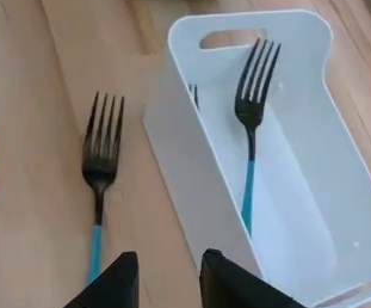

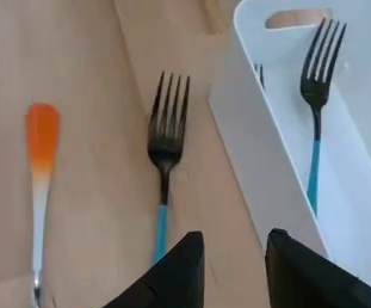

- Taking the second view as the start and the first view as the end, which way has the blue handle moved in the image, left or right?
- left
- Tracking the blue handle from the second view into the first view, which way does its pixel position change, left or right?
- left
